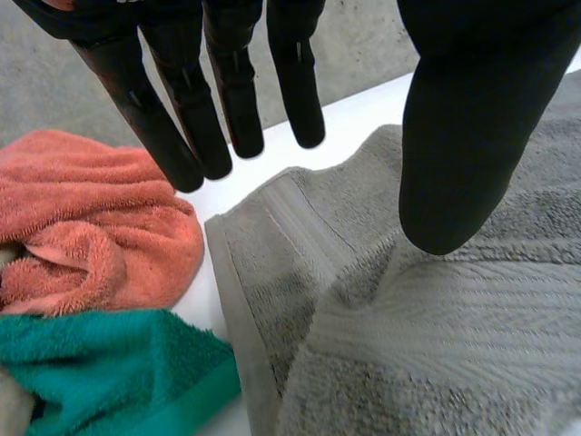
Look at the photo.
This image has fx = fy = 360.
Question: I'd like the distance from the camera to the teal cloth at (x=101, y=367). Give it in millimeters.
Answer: 204 mm

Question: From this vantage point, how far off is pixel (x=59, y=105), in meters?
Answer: 0.512 m

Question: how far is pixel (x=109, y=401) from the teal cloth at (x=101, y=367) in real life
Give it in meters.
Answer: 0.021 m

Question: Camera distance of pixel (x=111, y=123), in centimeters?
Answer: 54.5 cm

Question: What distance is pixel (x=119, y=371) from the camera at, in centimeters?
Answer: 20.1 cm

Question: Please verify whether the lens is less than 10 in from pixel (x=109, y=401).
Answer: yes

